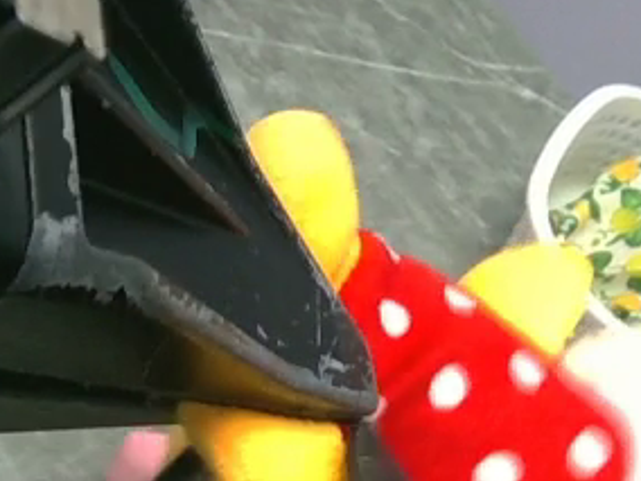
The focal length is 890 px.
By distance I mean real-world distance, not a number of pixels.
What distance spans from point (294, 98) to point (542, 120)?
0.731 feet

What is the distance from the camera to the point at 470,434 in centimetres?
15.2

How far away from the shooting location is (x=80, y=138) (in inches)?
3.72

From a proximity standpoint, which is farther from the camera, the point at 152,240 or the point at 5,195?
the point at 152,240

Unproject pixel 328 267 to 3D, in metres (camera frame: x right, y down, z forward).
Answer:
(0.001, 0.005, 0.163)

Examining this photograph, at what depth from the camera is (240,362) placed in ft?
0.341

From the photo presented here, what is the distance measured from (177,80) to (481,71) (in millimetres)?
615

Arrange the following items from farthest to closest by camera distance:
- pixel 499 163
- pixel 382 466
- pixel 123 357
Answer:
pixel 499 163
pixel 382 466
pixel 123 357

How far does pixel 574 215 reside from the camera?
571 mm

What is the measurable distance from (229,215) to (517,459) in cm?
7.0

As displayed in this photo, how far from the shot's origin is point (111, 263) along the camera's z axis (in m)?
0.080

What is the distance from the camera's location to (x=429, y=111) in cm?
65.1

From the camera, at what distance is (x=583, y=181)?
1.974ft

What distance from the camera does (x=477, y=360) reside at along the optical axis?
0.516ft

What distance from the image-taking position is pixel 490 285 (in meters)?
0.185

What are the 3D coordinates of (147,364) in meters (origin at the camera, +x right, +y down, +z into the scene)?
(-0.019, 0.014, 0.098)

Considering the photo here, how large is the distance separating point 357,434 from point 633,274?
463mm

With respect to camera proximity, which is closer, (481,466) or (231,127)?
(231,127)

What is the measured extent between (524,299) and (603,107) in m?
0.440

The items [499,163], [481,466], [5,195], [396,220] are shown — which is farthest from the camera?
[499,163]

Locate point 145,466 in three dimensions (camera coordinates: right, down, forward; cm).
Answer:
(-7.3, 9.4, 36.3)

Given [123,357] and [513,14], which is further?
[513,14]

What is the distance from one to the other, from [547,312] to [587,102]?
0.428 m
